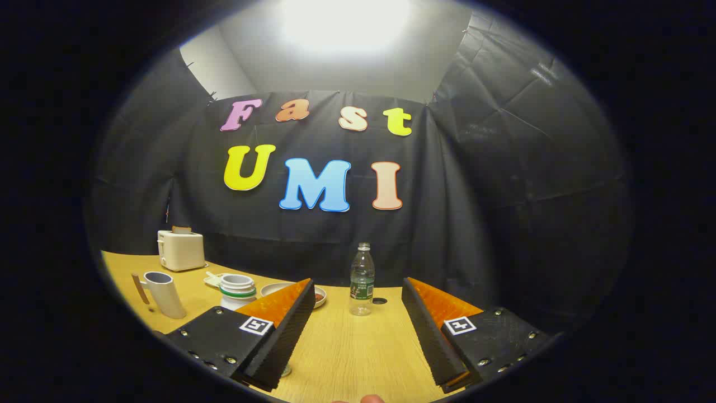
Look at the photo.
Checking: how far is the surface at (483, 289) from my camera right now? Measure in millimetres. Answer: 579
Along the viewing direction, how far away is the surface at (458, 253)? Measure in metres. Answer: 0.734
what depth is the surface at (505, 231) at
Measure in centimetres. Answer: 56.8
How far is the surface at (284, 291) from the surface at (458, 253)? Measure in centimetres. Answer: 81.3
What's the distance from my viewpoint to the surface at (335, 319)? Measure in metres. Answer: 0.357
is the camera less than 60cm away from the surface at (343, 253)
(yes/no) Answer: no
